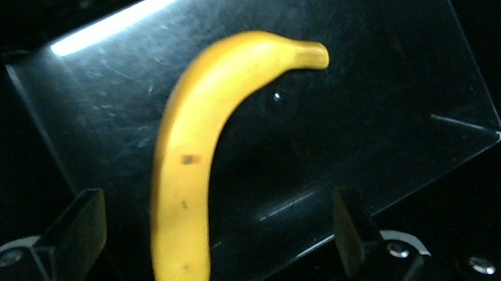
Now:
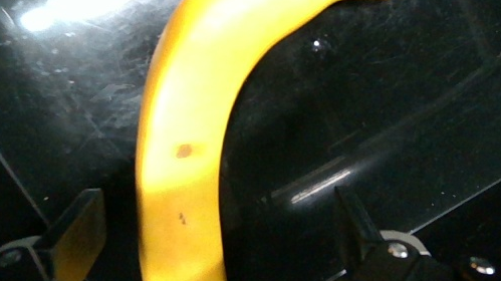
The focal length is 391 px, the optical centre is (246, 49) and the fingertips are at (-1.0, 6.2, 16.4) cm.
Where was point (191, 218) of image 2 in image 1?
[190, 206]
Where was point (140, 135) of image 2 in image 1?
[159, 150]
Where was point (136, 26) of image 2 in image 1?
[158, 79]
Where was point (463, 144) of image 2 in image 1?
[377, 170]
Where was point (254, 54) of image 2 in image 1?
[235, 101]
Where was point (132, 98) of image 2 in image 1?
[151, 127]
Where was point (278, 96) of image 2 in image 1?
[250, 130]
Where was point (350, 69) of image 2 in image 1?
[299, 114]
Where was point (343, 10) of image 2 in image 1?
[295, 74]
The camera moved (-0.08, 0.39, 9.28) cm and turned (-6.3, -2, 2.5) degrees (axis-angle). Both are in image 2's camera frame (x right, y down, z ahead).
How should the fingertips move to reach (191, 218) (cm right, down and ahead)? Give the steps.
In image 1: (190, 206)
Lens distortion: small
Without the rotation = (190, 206) rotated by (6.3, 2, -2.5) degrees = (211, 159)
Disparity in y = 159 - 218 = -59 px
Pixels from centre = 159 - 49 = 110 px
Depth = (focal length × move down - pixels from centre × move ahead) / disparity = (391 × 0.39 - 110 × 9.28) / (-59) = (152.49 - 1020.8) / (-59) = -868.31 / (-59) = 14.7 cm
Right of the camera = (x - centre x) × depth / focal length = (191 - 246) × 14.7 / 391 = -2.1 cm
Down from the camera = (y - centre y) × depth / focal length = (218 - 49) × 14.7 / 391 = 6.4 cm
Offset = (right, down, depth) - fingertips = (-2.1, 6.4, 14.7) - (-1.0, 6.2, 16.4) = (-1.1, 0.2, -1.7) cm
Is that point where the fingertips would close? yes
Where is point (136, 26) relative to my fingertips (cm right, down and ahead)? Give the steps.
In image 1: (158, 79)
Lens distortion: small
Without the rotation = (158, 79) rotated by (6.3, 2, -2.5) degrees = (173, 39)
Disparity in x = 173 - 136 = 37 px
Pixels from centre = 173 - 246 = -73 px
Depth = (focal length × move right - pixels from centre × move ahead) / disparity = (391 × (-0.08) - (-73) × 9.28) / 37 = (-31.28 - (-677.44)) / 37 = 646.16 / 37 = 17.5 cm
Right of the camera = (x - centre x) × depth / focal length = (136 - 246) × 17.5 / 391 = -4.9 cm
Down from the camera = (y - centre y) × depth / focal length = (26 - 49) × 17.5 / 391 = -1.0 cm
Offset = (right, down, depth) - fingertips = (-4.9, -1.0, 17.5) - (-1.0, 6.2, 16.4) = (-3.9, -7.2, 1.1) cm
Is that point where the fingertips would close? no
